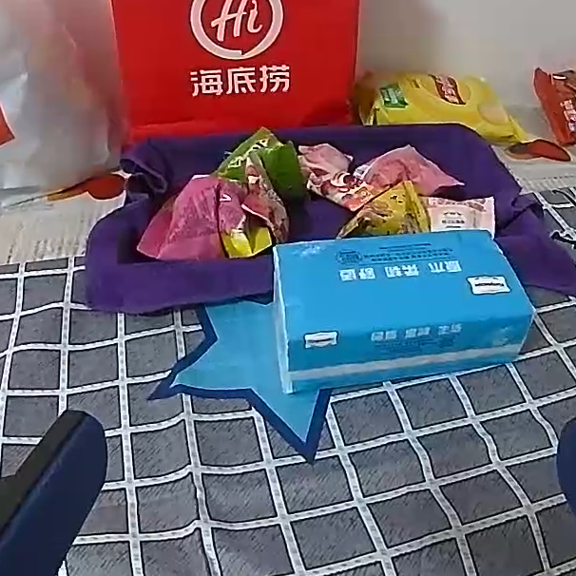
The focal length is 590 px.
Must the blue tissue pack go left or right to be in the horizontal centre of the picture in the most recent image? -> Left
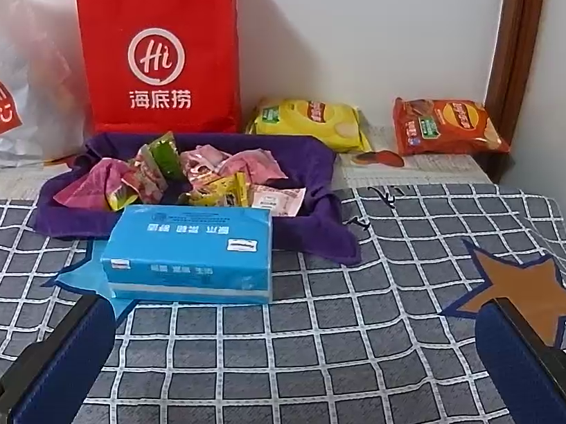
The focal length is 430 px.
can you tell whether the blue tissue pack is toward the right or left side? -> Left
